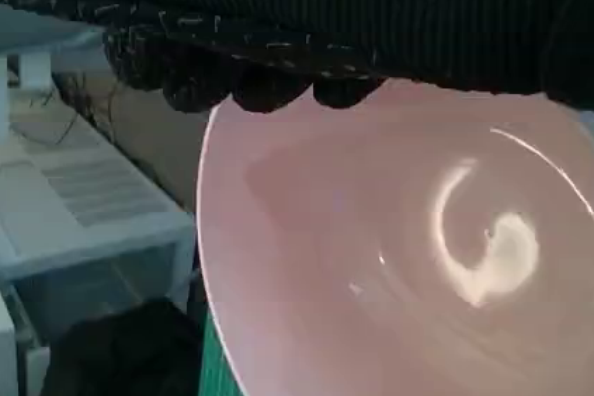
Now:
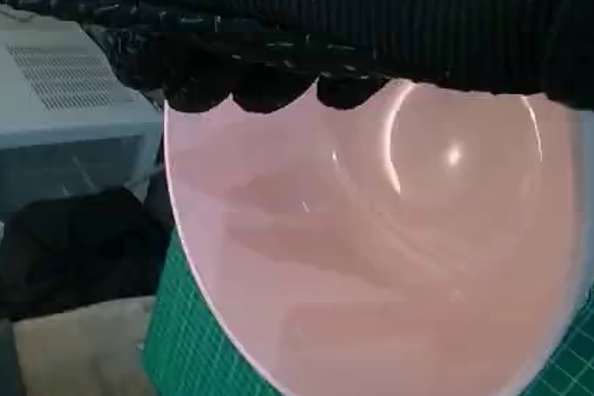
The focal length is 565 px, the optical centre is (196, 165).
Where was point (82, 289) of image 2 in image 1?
out of view
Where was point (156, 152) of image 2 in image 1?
[193, 252]
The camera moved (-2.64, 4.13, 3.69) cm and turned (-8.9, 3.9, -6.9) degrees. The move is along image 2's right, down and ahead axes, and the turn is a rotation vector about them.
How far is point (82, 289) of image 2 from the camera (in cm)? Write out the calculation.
In image 1: out of view, so can't triangulate
Depth: about 113.7 cm
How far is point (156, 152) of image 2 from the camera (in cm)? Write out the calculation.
In image 1: (193, 252)
Lens distortion: small
With the camera's turn undone = (193, 252) rotated by (8.9, -3.9, 6.9) degrees = (150, 161)
Disparity in y = 161 - 152 = 9 px, too small to triangulate
Depth: about 190.8 cm
